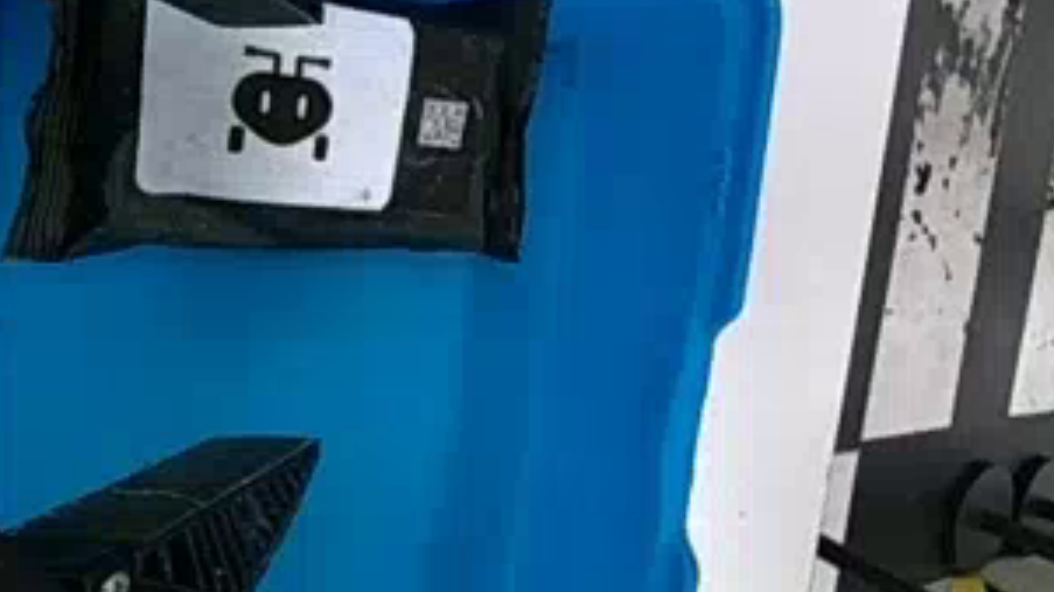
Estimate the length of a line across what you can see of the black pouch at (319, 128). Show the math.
Actual span ≈ 12.7 cm
Edges: (33, 106), (522, 144)
Span in the image = √((522 - 33)² + (144 - 106)²) = 490 px
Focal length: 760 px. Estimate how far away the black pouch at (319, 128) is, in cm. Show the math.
Distance = focal length × actual span / span in the image = 760 × 12.7 / 490 = 19.7 cm
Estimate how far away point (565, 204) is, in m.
0.292
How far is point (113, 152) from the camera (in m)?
0.178
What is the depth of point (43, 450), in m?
0.202
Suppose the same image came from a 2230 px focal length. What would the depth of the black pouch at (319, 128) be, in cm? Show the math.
Distance = focal length × actual span / span in the image = 2230 × 12.7 / 490 = 57.8 cm
